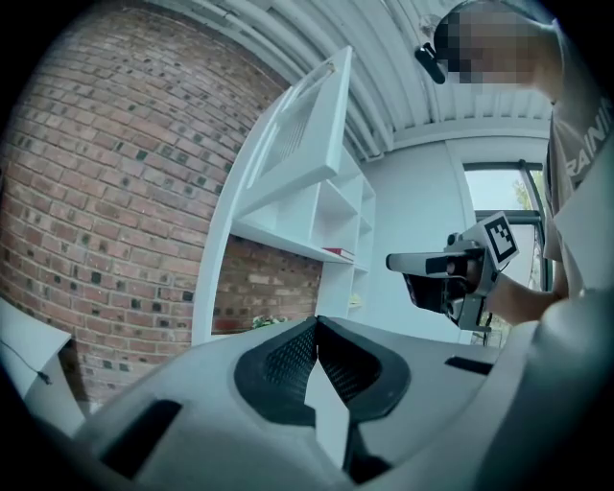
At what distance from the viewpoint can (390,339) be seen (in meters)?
0.068

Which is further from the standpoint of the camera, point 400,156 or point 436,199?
point 400,156

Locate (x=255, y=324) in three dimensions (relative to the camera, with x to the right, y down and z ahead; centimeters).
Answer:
(-24.8, 36.4, 58.8)

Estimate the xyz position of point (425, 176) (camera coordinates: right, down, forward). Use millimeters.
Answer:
(1169, -692, 1162)

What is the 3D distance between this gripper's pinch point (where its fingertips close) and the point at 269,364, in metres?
0.061

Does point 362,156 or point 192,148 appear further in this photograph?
point 362,156

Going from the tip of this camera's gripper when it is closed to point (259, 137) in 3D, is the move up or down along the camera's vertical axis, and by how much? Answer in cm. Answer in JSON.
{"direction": "up", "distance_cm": 38.4}

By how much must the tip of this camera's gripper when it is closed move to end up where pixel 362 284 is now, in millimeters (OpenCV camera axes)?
(366, 232, 882)

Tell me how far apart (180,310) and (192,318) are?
2.40 inches

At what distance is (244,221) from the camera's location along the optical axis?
13.59 inches

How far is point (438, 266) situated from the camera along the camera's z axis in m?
0.142

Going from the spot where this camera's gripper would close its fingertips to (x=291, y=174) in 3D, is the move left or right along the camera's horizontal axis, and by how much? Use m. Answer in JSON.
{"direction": "left", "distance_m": 0.030}

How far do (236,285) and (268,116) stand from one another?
28.31 inches

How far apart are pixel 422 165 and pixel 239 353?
75.01 inches

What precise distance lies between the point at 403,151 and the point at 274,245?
6.006 feet

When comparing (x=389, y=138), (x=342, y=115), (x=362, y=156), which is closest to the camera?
(x=342, y=115)

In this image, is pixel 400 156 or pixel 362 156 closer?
pixel 400 156

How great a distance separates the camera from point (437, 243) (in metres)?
0.996

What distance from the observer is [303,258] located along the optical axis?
936mm

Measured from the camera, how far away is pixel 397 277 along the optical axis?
3.661 ft

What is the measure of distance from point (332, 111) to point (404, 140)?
1827 mm

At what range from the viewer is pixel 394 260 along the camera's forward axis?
0.181 m

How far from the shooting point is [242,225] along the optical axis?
1.258 ft

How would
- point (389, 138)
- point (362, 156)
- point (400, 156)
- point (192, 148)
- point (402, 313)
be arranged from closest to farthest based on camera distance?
point (192, 148) < point (402, 313) < point (389, 138) < point (400, 156) < point (362, 156)

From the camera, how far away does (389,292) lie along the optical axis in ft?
3.674

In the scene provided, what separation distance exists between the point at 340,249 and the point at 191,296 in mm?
686

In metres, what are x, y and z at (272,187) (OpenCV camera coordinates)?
(-0.051, -0.079, 0.188)
